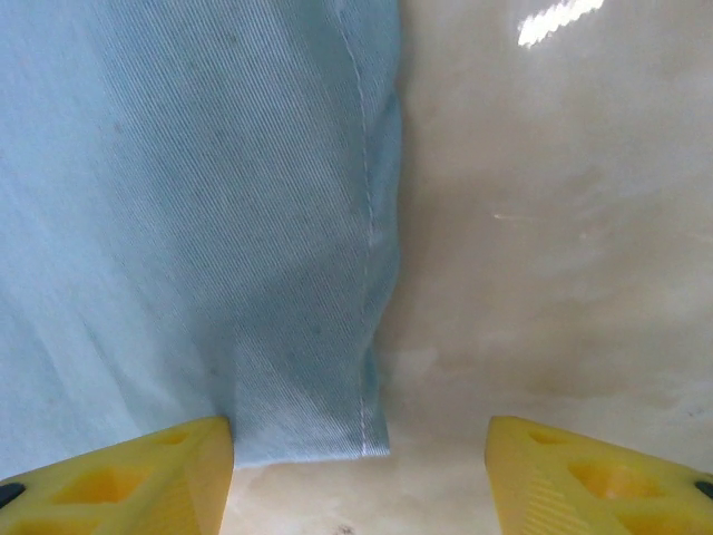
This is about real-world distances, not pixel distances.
The distance separating the spot at pixel x=676, y=211 and the spot at pixel x=430, y=465 is roughly 7.8 cm.
The depth at the spot at pixel x=134, y=429 is 11.5 cm.
The camera sees the spot at pixel x=676, y=211 at a depth of 7.9 cm.
The spot at pixel x=199, y=352 is at a depth of 9.7 cm.
Depth-wise, of the spot at pixel x=526, y=427 and the spot at pixel x=430, y=465, the nearer is the spot at pixel x=526, y=427.
The distance between the lens and the spot at pixel x=253, y=307 is 9.0 cm.
